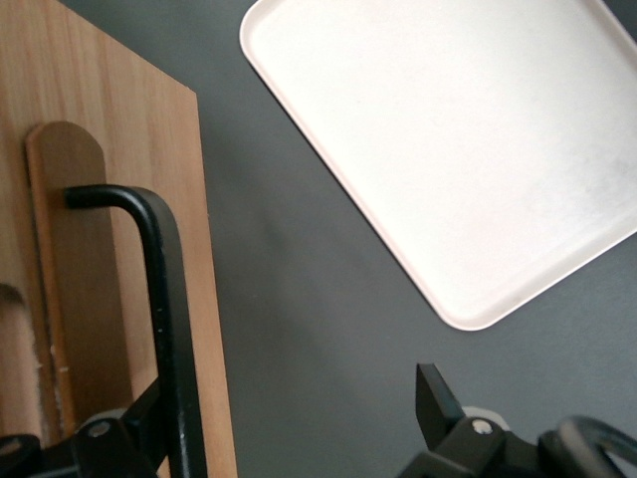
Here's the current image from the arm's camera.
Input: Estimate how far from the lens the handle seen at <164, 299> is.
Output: 0.120 metres
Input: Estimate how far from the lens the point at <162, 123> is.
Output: 0.224 metres
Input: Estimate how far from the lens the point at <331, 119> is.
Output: 0.378 metres
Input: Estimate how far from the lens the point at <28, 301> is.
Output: 0.120 metres
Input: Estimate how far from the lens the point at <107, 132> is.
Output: 0.174 metres
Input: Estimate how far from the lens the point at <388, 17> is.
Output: 0.362 metres
